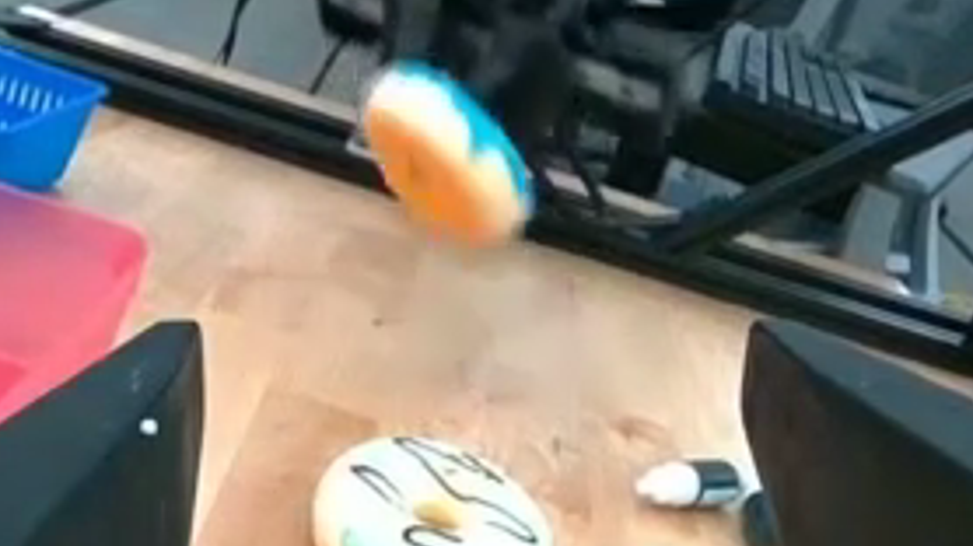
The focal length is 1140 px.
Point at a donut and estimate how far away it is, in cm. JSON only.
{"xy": [432, 533], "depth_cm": 36.9}
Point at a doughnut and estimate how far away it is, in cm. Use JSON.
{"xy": [453, 169], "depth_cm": 46.4}
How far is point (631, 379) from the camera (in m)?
0.583
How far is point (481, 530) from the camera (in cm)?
37.4
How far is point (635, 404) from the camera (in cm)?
55.8
